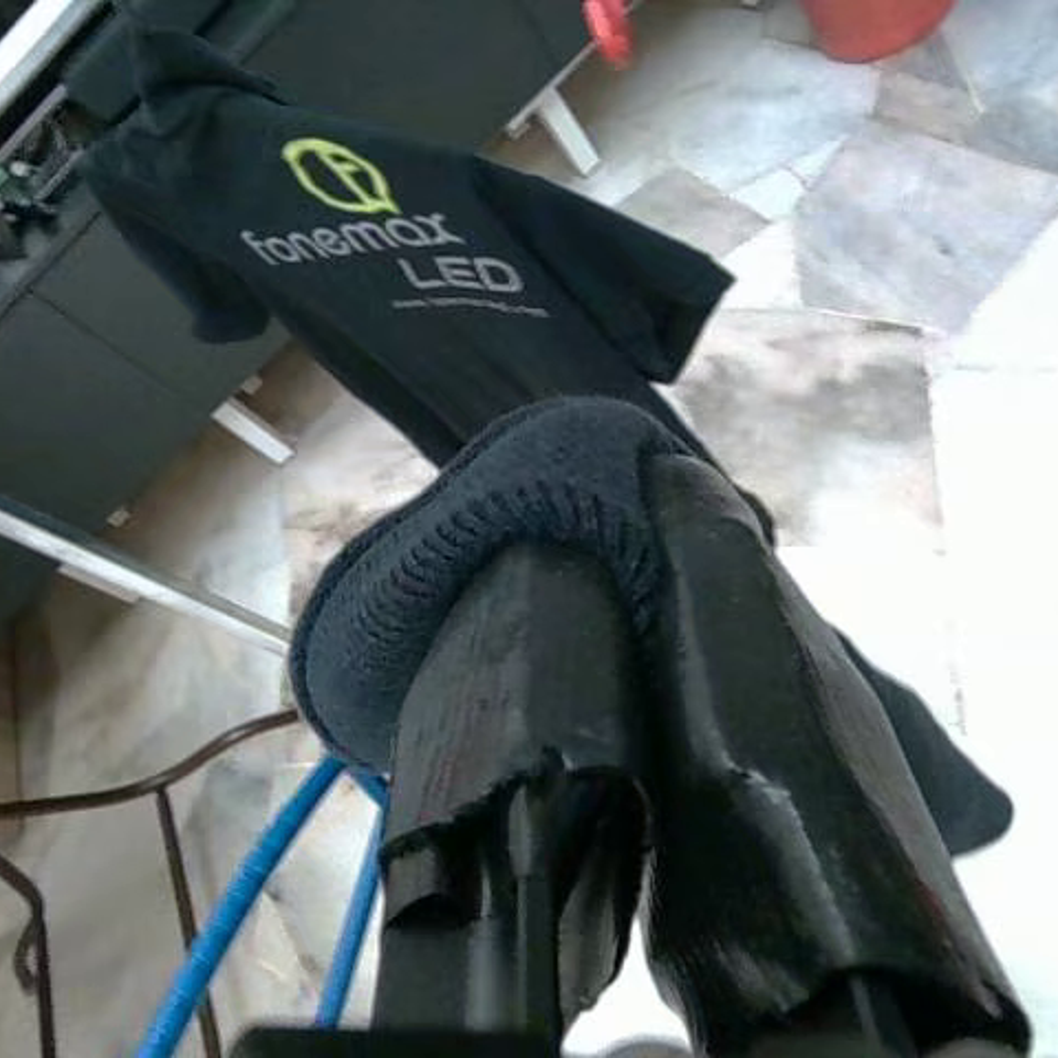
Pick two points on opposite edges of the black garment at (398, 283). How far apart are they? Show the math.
Physical size ≈ 45.2 cm
Edge pixels: (89, 156), (652, 388)
Size in the image = √((652 - 89)² + (388 - 156)²) = 609 px
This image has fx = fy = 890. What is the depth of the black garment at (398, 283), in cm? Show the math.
Depth = focal length × physical size / size in the image = 890 × 45.2 / 609 = 66.1 cm
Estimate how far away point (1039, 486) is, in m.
0.900
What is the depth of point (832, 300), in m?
1.137
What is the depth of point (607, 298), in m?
0.603
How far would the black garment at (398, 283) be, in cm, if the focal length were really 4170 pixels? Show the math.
Depth = focal length × physical size / size in the image = 4170 × 45.2 / 609 = 309.5 cm
